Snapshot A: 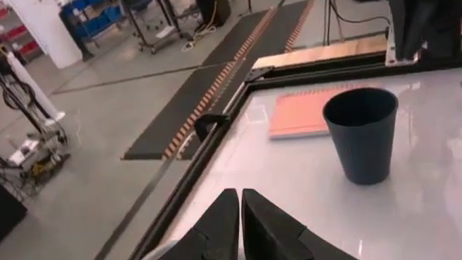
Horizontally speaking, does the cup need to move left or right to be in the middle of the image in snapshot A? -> Left.
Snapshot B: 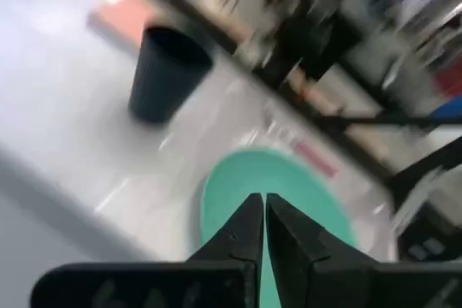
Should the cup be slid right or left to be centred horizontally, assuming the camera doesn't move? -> Right.
